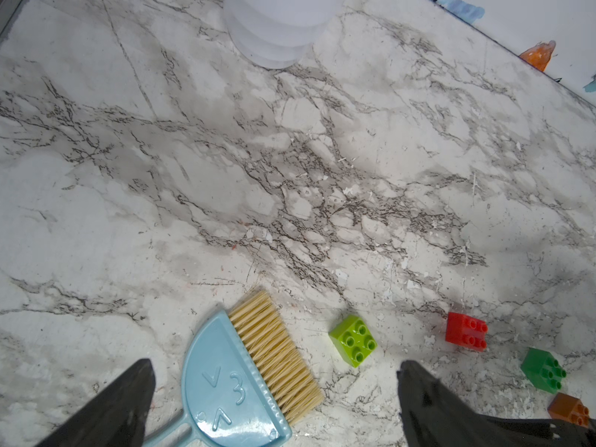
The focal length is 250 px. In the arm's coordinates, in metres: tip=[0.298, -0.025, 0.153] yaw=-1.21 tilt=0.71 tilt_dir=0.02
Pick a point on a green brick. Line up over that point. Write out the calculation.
Green brick: at (351, 337)
Going straight down, the gripper lands at: (232, 318)
Error right in the picture ≈ 0.109 m
Error up in the picture ≈ -0.019 m
Picture right, in the arm's axes = (cos(yaw), sin(yaw)) = (cos(-1.21), sin(-1.21)) = (0.353, -0.936)
Picture up, in the arm's axes = (-sin(yaw), cos(yaw)) = (0.936, 0.353)
Move = error right * picture right + error up * picture up = 0.109 * (0.353, -0.936) + (-0.019) * (0.936, 0.353) = (0.021, -0.109) m
Goal = tip + move = (0.298, -0.025) + (0.021, -0.109) = (0.319, -0.134) m
Length of the move = sqrt(0.021^2 + (-0.109)^2) = 0.111 m
Lined up before the move (within 0.02 m)? 0.111 >= 0.02, so no
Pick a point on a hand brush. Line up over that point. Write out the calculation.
Hand brush: at (249, 387)
Going straight down, the gripper lands at: (232, 318)
Error right in the picture ≈ 0.017 m
Error up in the picture ≈ -0.056 m
Picture right, in the arm's axes = (cos(yaw), sin(yaw)) = (cos(-1.21), sin(-1.21)) = (0.353, -0.936)
Picture up, in the arm's axes = (-sin(yaw), cos(yaw)) = (0.936, 0.353)
Move = error right * picture right + error up * picture up = 0.017 * (0.353, -0.936) + (-0.056) * (0.936, 0.353) = (-0.046, -0.036) m
Goal = tip + move = (0.298, -0.025) + (-0.046, -0.036) = (0.252, -0.061) m
Length of the move = sqrt((-0.046)^2 + (-0.036)^2) = 0.058 m
Lined up before the move (within 0.02 m)? 0.058 >= 0.02, so no
